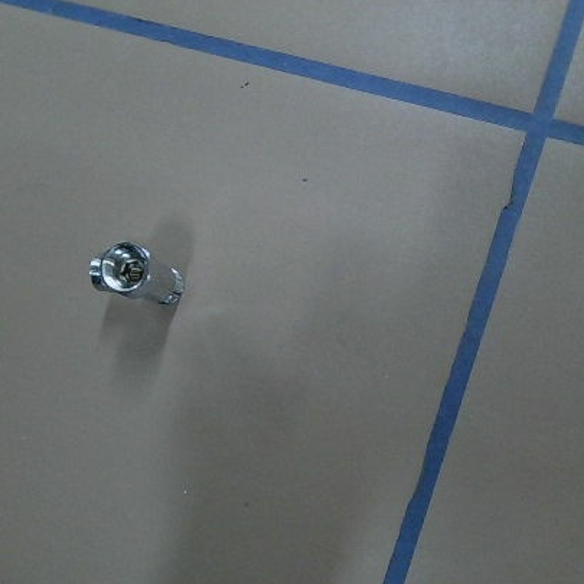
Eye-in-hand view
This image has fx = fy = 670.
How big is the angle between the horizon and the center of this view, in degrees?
78
